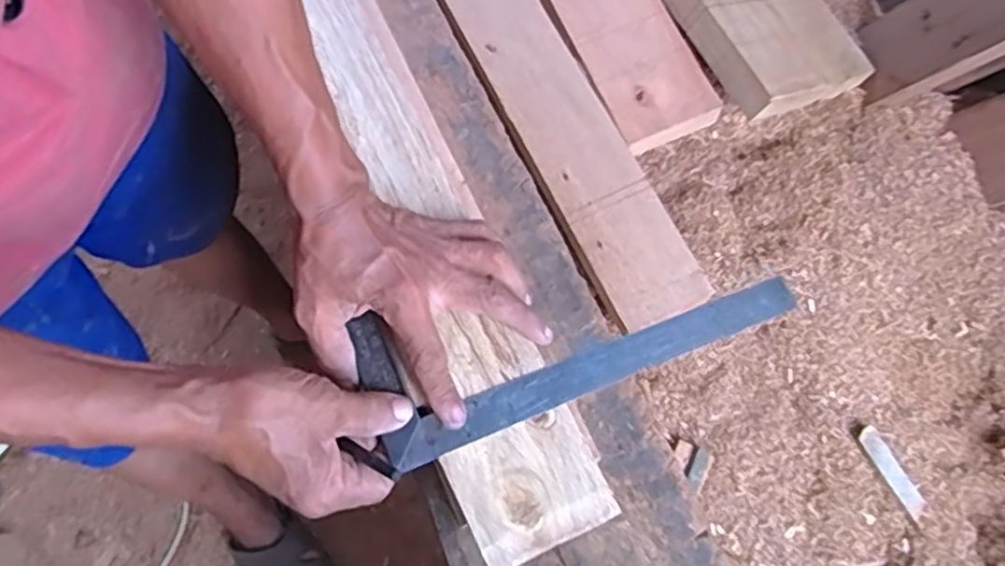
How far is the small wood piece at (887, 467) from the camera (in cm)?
72.7
